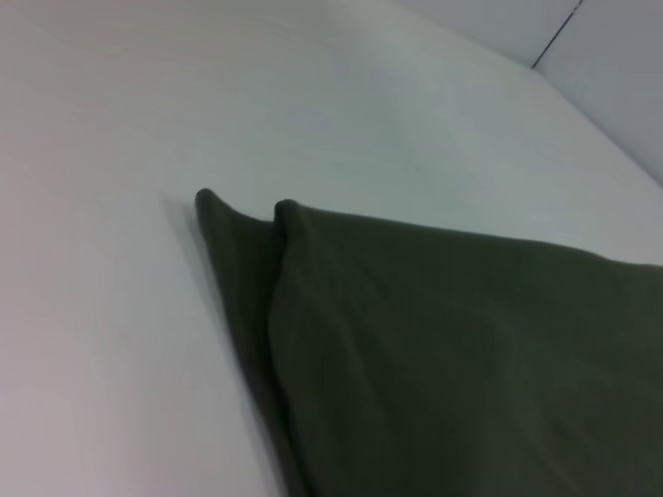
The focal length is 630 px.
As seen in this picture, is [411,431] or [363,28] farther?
[363,28]

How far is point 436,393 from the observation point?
11.88 inches

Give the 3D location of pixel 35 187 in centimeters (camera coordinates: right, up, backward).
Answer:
(-12.9, 2.9, -28.5)

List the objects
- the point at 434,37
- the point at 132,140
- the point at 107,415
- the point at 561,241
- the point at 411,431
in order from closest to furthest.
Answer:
the point at 107,415, the point at 411,431, the point at 132,140, the point at 561,241, the point at 434,37

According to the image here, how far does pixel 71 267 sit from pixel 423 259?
22.1cm

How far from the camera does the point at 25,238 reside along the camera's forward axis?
26.0 centimetres

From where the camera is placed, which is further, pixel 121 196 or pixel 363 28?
pixel 363 28

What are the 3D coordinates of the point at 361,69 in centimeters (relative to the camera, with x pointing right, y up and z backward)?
(3.9, 19.1, -66.0)

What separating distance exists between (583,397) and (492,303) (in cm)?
7.6

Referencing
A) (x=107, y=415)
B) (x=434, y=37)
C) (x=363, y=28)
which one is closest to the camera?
(x=107, y=415)

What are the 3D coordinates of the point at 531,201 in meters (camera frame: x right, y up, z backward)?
(0.200, 0.049, -0.610)

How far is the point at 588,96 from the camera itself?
1146mm

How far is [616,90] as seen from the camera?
1.10 metres

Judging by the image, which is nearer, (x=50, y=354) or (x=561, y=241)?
(x=50, y=354)

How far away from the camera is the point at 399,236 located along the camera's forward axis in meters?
0.41

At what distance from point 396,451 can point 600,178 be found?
0.68 m

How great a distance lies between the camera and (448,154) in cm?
59.1

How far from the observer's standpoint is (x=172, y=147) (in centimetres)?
36.5

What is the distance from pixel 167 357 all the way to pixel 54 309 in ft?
0.15

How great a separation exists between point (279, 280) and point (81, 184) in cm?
10.4

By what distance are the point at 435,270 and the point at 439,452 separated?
15.0cm

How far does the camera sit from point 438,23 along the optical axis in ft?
3.58

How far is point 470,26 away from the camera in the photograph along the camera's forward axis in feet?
3.68
